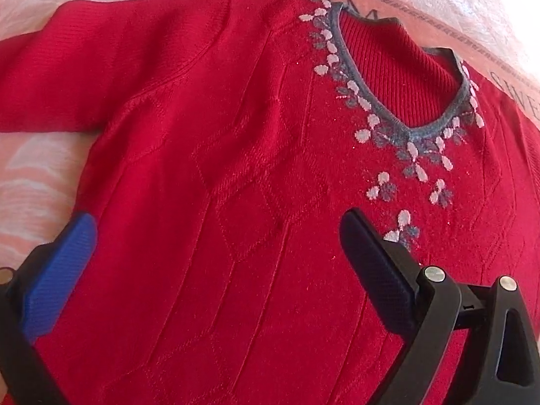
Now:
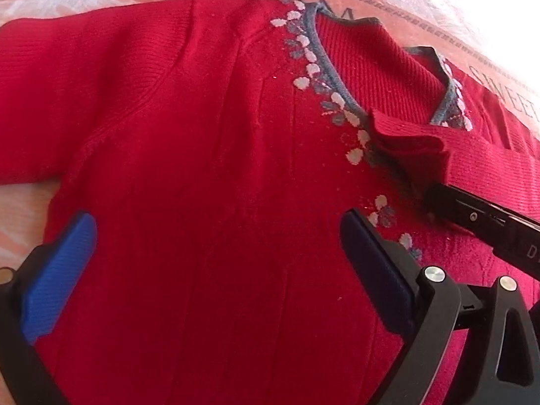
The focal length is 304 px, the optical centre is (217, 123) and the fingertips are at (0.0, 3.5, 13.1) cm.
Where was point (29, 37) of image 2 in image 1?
[84, 16]
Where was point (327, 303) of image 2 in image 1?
[322, 259]
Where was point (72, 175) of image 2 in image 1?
[114, 125]
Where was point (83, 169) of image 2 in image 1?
[123, 122]
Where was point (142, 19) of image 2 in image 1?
[185, 7]
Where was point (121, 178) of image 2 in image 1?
[155, 132]
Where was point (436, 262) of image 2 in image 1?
[434, 246]
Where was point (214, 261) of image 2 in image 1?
[224, 208]
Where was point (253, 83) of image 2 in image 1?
[277, 66]
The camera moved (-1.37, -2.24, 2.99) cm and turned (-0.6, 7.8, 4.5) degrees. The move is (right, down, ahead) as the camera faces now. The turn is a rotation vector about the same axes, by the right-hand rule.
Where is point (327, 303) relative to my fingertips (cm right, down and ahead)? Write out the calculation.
Match in image 1: (322, 259)
Lens distortion: too large to triangulate
Depth by eye ~ 13.4 cm
Right of the camera ~ 5.9 cm
Down from the camera ~ 9.6 cm
From the fingertips = (right, down, depth) - fingertips = (5.9, 9.6, 13.4) - (0.0, 3.5, 13.1) = (5.9, 6.1, 0.3) cm
Between the fingers? no
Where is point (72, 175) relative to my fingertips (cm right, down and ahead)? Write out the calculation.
Match in image 1: (114, 125)
Lens distortion: too large to triangulate
Depth by eye ~ 14.9 cm
Right of the camera ~ -7.8 cm
Down from the camera ~ 2.8 cm
From the fingertips = (right, down, depth) - fingertips = (-7.8, 2.8, 14.9) - (0.0, 3.5, 13.1) = (-7.8, -0.7, 1.8) cm
Between the fingers? no
